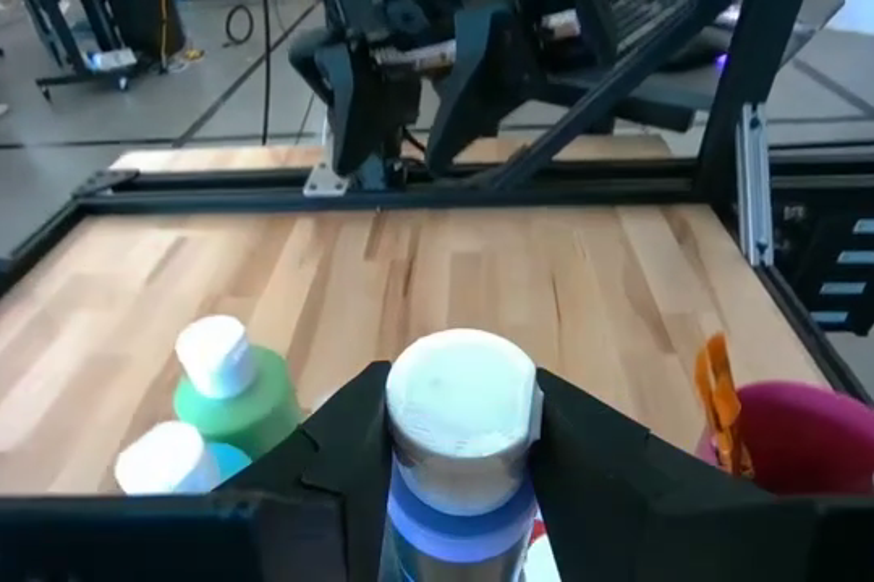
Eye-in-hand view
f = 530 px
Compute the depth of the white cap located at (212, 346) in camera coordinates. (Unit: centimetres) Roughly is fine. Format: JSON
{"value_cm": 20}
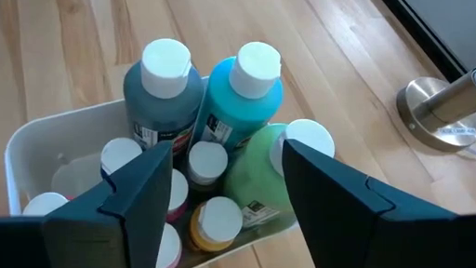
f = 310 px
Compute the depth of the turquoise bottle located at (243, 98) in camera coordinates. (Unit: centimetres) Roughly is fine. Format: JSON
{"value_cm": 19}
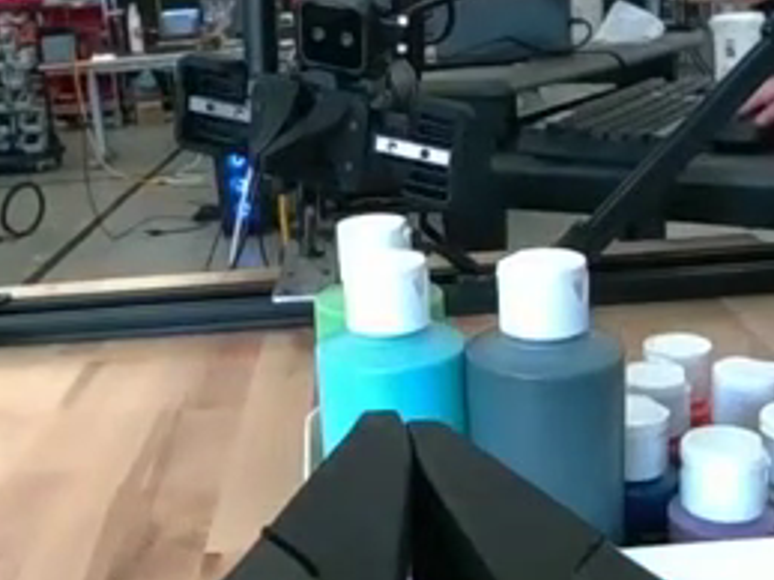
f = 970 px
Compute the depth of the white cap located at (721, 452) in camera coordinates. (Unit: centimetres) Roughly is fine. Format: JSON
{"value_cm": 29}
